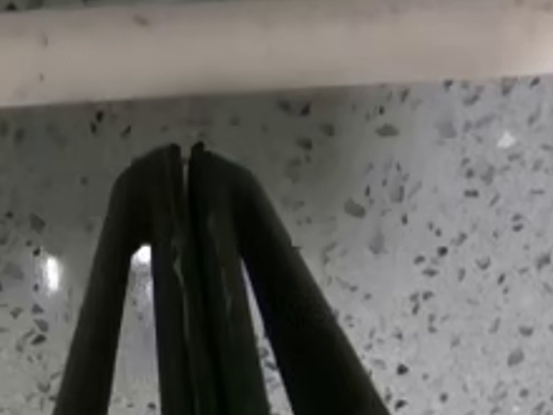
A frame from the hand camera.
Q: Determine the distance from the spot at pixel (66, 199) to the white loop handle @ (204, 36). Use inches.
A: About 1.9 inches.
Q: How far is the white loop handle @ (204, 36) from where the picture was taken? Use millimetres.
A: About 95 millimetres.
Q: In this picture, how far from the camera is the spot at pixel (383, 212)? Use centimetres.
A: About 14.8 centimetres.
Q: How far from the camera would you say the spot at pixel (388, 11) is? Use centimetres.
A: About 10.7 centimetres.
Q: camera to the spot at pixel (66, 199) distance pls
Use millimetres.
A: About 131 millimetres.
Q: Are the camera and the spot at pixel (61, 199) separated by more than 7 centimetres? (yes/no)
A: Yes.
